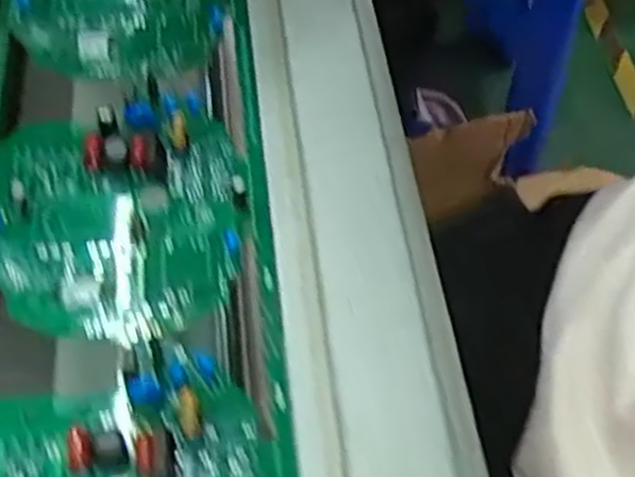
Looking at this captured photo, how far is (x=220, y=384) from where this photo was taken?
23.3 centimetres

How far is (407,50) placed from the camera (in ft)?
4.328

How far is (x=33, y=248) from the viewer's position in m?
0.254

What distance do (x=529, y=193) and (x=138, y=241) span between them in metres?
0.852

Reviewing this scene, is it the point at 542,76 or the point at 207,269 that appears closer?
the point at 207,269

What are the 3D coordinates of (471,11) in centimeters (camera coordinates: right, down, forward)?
(23.7, -35.0, 128.9)

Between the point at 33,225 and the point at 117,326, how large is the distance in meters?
0.047

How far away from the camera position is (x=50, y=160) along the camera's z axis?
0.896 feet

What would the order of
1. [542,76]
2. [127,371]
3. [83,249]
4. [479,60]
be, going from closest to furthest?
[127,371]
[83,249]
[542,76]
[479,60]

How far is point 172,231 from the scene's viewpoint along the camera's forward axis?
26.2 centimetres

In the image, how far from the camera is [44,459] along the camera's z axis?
216mm

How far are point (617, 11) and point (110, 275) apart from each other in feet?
4.630

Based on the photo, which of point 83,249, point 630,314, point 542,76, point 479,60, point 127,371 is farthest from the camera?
point 479,60

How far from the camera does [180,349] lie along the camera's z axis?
0.780 ft

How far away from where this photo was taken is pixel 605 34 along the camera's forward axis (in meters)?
1.457

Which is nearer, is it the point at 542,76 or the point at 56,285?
the point at 56,285

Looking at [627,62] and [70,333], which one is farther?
[627,62]

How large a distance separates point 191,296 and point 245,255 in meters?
0.023

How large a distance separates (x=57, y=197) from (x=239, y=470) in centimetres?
10.8

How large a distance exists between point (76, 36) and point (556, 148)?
1263mm

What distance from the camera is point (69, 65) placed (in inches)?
11.80

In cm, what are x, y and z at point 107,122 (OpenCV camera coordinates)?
(-6.9, -3.8, 27.2)

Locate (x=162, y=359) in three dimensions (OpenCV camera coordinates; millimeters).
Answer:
(-44, 34, 235)
